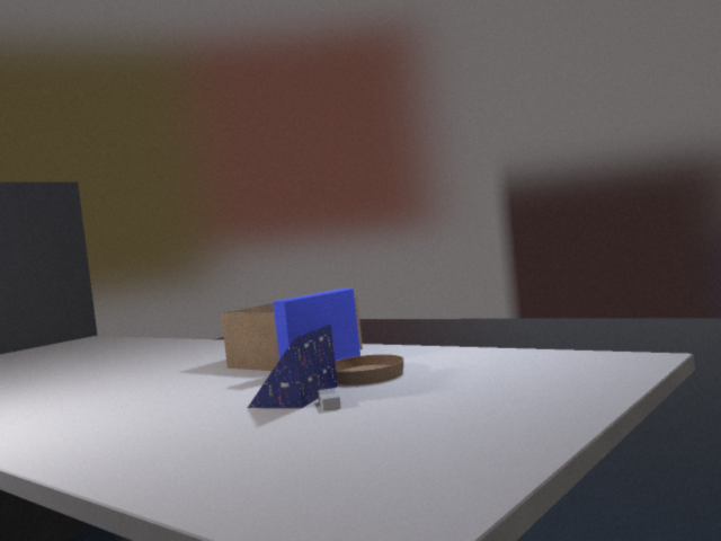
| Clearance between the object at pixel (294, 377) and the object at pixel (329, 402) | 9 mm |
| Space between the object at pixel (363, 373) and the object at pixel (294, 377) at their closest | 10 mm |
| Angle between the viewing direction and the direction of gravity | 87 deg |
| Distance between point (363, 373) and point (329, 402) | 152 mm |
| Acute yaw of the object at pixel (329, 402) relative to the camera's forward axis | 10 deg |
